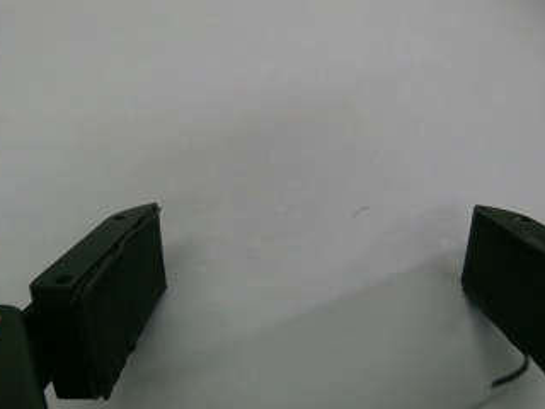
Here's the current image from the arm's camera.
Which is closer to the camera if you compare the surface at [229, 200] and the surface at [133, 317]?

the surface at [133, 317]

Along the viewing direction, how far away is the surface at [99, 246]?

71 millimeters

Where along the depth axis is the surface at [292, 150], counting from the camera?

121 millimeters

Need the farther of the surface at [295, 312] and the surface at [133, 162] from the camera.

the surface at [133, 162]

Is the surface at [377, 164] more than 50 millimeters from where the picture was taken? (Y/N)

Y

